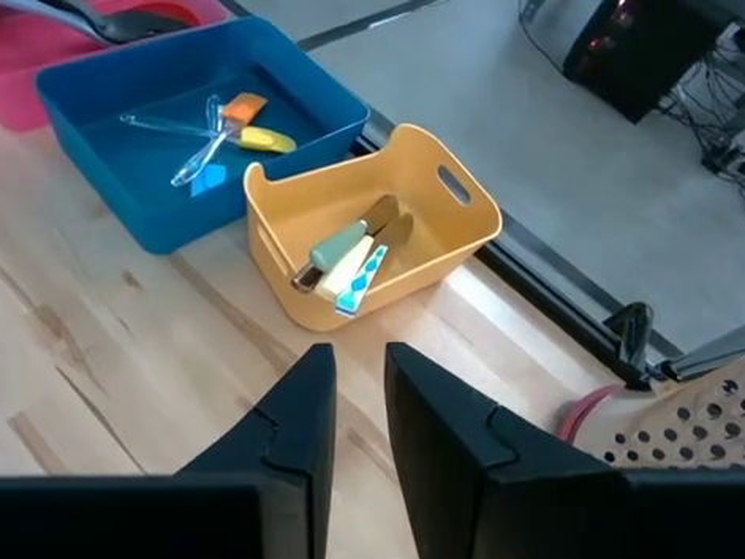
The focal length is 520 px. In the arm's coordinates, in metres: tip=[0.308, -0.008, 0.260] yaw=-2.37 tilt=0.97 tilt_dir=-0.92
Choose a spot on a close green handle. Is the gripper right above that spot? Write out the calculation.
Close green handle: at (334, 246)
Spot straight below the gripper: (265, 548)
Offset right in the image: about 0.031 m
Offset up in the image: about 0.183 m
Image right, in the arm's axes = (cos(yaw), sin(yaw)) = (cos(-2.37), sin(-2.37)) = (-0.717, -0.697)
Image up, in the arm's axes = (-sin(yaw), cos(yaw)) = (0.697, -0.717)
Move = offset right * image right + offset up * image up = 0.031 * (-0.717, -0.697) + 0.183 * (0.697, -0.717) = (0.105, -0.153) m
Goal = tip + move = (0.308, -0.008) + (0.105, -0.153) = (0.413, -0.161) m
Distance to move = sqrt(0.105^2 + (-0.153)^2) = 0.186 m
Lined up (within 0.02 m)? 0.186 >= 0.02, so no
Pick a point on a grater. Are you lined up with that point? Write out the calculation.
Grater: at (736, 418)
Spot straight below the gripper: (265, 548)
Offset right in the image: about 0.252 m
Offset up in the image: about 0.053 m
Image right, in the arm's axes = (cos(yaw), sin(yaw)) = (cos(-2.37), sin(-2.37)) = (-0.717, -0.697)
Image up, in the arm's axes = (-sin(yaw), cos(yaw)) = (0.697, -0.717)
Move = offset right * image right + offset up * image up = 0.252 * (-0.717, -0.697) + 0.053 * (0.697, -0.717) = (-0.144, -0.214) m
Goal = tip + move = (0.308, -0.008) + (-0.144, -0.214) = (0.164, -0.222) m
Distance to move = sqrt((-0.144)^2 + (-0.214)^2) = 0.258 m
Lined up (within 0.02 m)? 0.258 >= 0.02, so no
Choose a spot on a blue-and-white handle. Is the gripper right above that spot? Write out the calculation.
Blue-and-white handle: at (351, 295)
Spot straight below the gripper: (265, 548)
Offset right in the image: about 0.041 m
Offset up in the image: about 0.138 m
Image right, in the arm's axes = (cos(yaw), sin(yaw)) = (cos(-2.37), sin(-2.37)) = (-0.717, -0.697)
Image up, in the arm's axes = (-sin(yaw), cos(yaw)) = (0.697, -0.717)
Move = offset right * image right + offset up * image up = 0.041 * (-0.717, -0.697) + 0.138 * (0.697, -0.717) = (0.067, -0.128) m
Goal = tip + move = (0.308, -0.008) + (0.067, -0.128) = (0.375, -0.136) m
Distance to move = sqrt(0.067^2 + (-0.128)^2) = 0.144 m
Lined up (within 0.02 m)? 0.144 >= 0.02, so no
